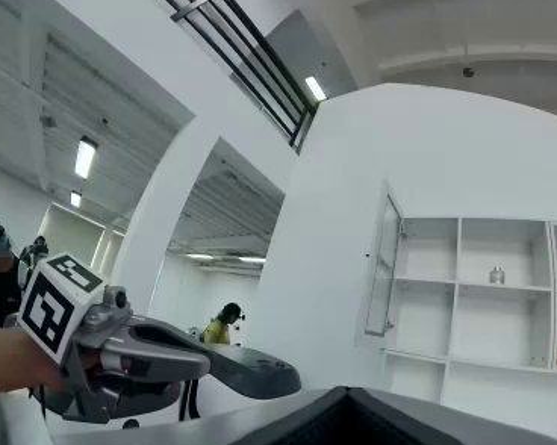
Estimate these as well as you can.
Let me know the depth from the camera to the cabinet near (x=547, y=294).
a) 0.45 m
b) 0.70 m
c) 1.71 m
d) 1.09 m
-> a) 0.45 m
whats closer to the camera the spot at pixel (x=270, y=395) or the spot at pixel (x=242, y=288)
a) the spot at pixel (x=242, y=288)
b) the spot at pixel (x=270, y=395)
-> b) the spot at pixel (x=270, y=395)
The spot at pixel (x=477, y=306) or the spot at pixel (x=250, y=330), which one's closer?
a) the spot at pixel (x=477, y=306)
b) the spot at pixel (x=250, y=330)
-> a) the spot at pixel (x=477, y=306)
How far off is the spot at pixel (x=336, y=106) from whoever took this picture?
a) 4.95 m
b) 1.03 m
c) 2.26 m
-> c) 2.26 m
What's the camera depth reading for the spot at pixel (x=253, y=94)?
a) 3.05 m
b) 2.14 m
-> b) 2.14 m
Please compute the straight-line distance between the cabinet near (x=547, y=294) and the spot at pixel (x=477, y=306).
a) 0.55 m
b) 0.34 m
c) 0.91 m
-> b) 0.34 m
